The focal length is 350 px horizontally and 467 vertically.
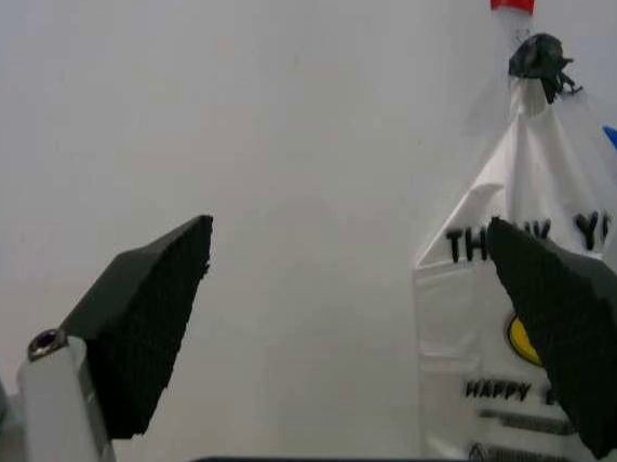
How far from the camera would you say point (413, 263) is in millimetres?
457

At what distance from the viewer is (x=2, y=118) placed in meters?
0.44

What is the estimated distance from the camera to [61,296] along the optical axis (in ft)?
1.48

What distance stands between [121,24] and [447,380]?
1.759 feet

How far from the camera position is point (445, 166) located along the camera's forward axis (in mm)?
450

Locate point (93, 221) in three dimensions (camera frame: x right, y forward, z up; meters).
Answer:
(-0.272, 0.448, 0.009)

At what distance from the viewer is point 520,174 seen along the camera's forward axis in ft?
1.42

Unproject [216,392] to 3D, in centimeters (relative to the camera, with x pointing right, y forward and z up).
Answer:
(-12.0, 46.3, -16.0)

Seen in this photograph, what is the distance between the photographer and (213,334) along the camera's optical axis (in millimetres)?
458

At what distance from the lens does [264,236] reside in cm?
45.2

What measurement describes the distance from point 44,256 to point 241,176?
10.28 inches

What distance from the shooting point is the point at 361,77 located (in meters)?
0.44

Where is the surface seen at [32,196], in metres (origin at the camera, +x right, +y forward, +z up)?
(-0.346, 0.445, 0.032)

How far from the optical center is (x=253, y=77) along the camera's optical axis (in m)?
0.44

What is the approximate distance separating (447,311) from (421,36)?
0.27 meters

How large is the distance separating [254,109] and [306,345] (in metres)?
0.24

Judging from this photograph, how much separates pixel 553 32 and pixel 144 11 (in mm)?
527

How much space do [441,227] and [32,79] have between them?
53.5 centimetres
